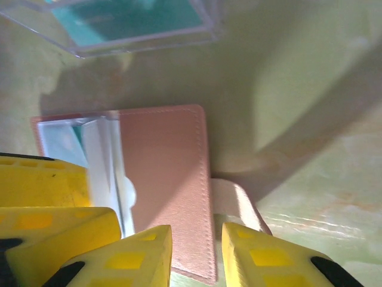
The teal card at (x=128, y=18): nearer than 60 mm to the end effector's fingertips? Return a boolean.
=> false
